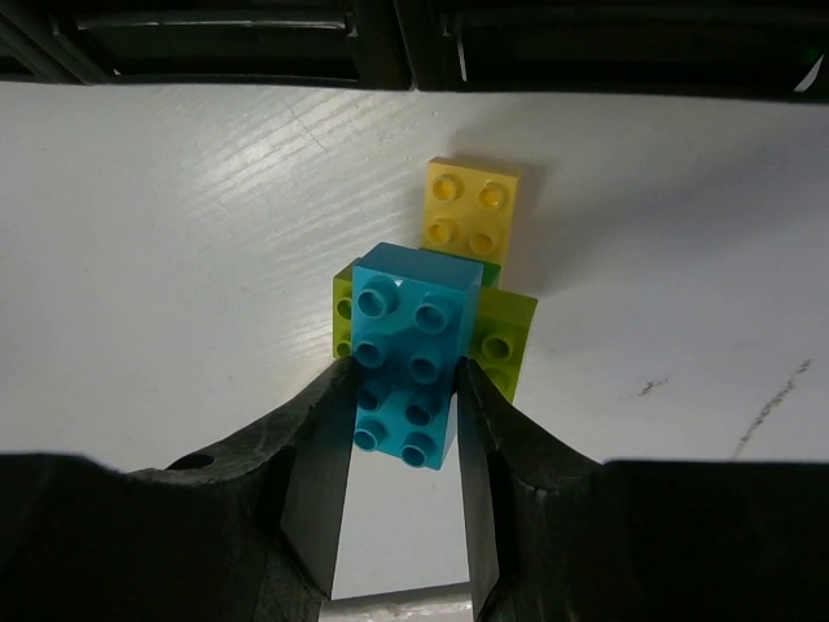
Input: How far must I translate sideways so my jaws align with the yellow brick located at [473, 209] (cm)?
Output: That's 2.1 centimetres to the right.
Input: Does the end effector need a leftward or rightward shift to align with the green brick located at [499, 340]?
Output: Going by the photo, right.
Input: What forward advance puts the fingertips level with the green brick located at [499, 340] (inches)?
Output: 0.5 inches from the fingertips.
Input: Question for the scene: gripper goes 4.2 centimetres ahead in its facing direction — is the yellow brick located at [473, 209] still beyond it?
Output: yes
